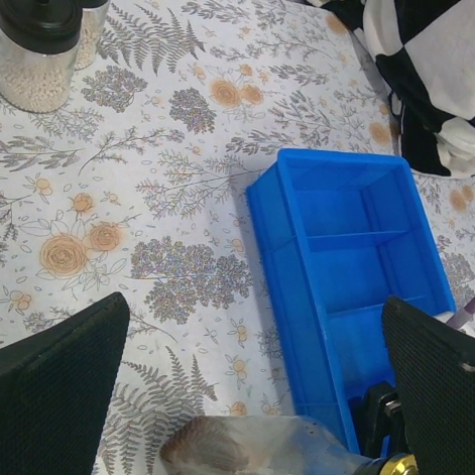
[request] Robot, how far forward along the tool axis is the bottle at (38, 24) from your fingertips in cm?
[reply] 26.6
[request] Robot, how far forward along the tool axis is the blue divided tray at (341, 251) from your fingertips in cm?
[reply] 26.7
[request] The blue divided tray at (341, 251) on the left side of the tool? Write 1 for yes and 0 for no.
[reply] 0
